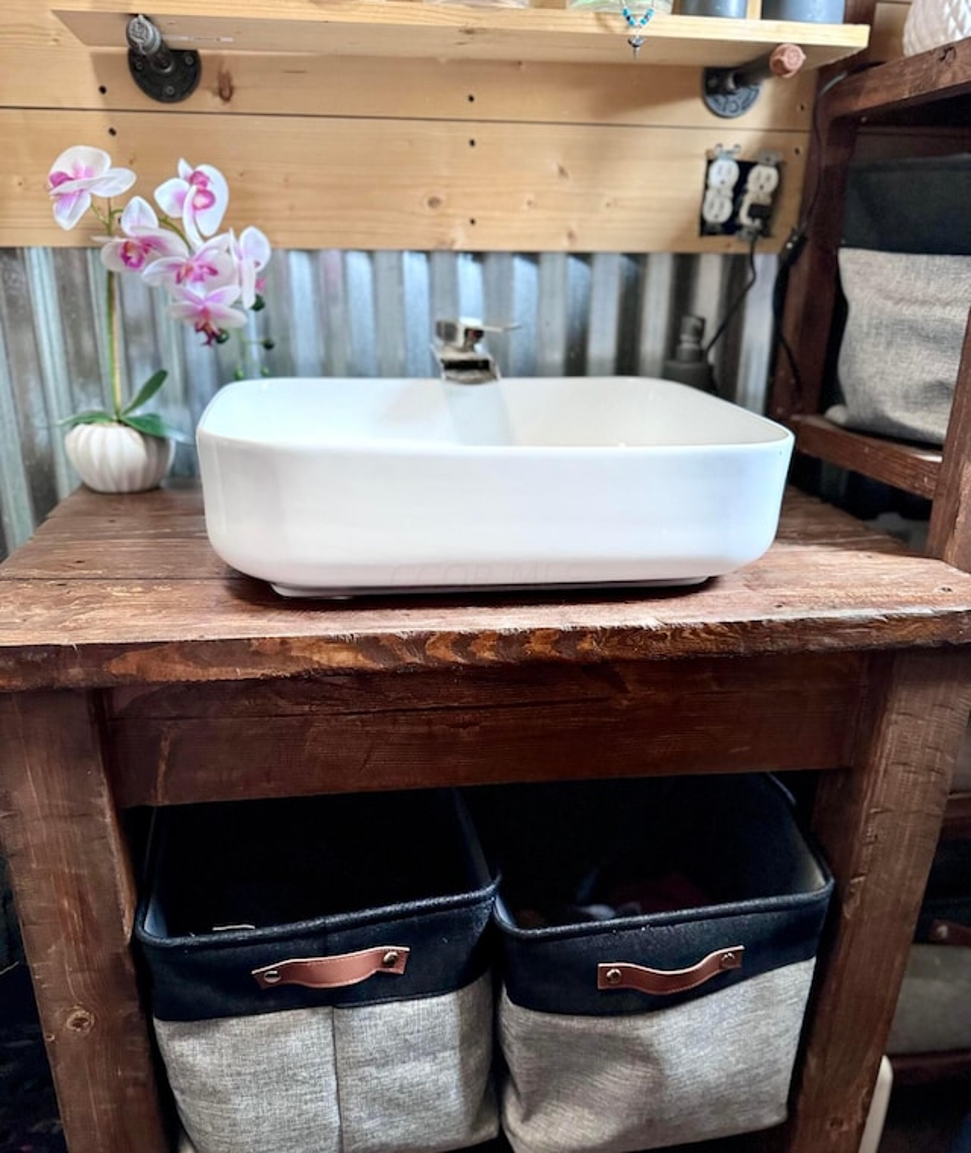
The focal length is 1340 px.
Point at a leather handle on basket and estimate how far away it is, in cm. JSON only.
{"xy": [334, 968], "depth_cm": 111.6}
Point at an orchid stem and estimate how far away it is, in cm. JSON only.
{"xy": [113, 323], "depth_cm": 132.5}
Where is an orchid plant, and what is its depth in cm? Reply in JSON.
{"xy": [161, 260], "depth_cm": 123.3}
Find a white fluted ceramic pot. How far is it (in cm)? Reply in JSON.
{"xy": [119, 457], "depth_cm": 131.5}
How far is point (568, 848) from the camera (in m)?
1.53
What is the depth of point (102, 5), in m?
1.17
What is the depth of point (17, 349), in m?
1.37
